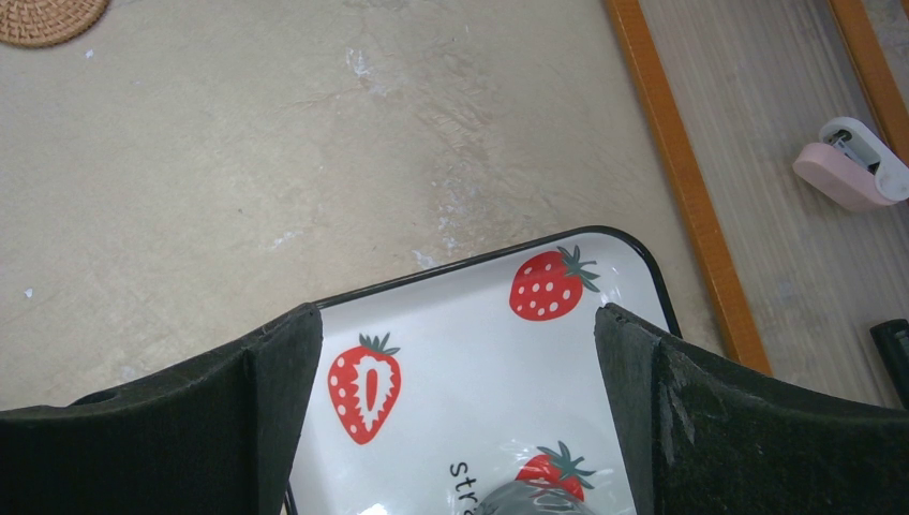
State whether the wooden coaster at (39, 21) appears left or right of the gripper. Reply in plain English.
left
Advance the TCP 10 cm along its approach direction: would it remain short of the wooden coaster at (39, 21)?
yes
From the camera, how far is the strawberry tray at (459, 402)? A rough figure will do. Reply in plain English.
The strawberry tray at (459, 402) sits about 30 cm away.
